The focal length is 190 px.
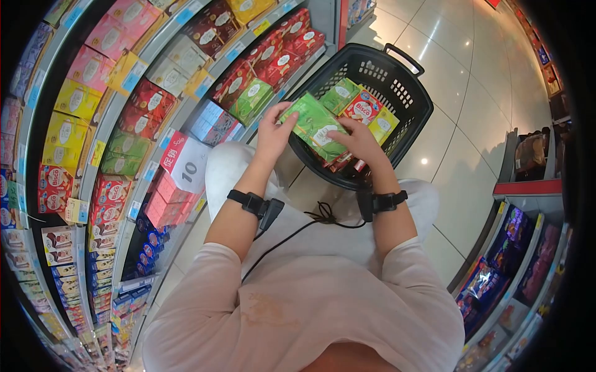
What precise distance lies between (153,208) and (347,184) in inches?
31.56

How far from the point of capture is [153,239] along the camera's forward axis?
860 millimetres

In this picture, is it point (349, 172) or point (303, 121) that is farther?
point (349, 172)

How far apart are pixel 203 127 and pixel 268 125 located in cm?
42.8

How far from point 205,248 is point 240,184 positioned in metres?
0.144

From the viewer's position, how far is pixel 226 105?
0.763 m

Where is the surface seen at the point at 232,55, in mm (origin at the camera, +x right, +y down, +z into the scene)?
(-194, -445, 546)

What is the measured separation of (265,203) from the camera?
39.0 cm

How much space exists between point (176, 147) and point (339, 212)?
0.705 m

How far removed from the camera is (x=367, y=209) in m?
0.387

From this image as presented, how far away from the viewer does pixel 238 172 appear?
40.8 centimetres

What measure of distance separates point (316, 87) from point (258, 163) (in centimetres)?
37.5

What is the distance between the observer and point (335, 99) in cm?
63.3

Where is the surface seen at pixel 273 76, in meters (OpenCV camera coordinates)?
(-0.060, -0.486, 0.783)

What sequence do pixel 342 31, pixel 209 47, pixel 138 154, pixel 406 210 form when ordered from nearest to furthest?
1. pixel 406 210
2. pixel 209 47
3. pixel 138 154
4. pixel 342 31

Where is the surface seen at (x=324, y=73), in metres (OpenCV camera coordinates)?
(0.125, -0.365, 0.556)

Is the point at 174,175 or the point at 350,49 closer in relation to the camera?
the point at 350,49

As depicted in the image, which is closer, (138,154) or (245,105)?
(138,154)

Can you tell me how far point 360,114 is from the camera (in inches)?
25.46

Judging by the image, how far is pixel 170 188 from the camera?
2.269 feet

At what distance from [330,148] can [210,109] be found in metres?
0.502

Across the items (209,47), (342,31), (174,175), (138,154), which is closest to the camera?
(209,47)

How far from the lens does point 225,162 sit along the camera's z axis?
1.323 ft
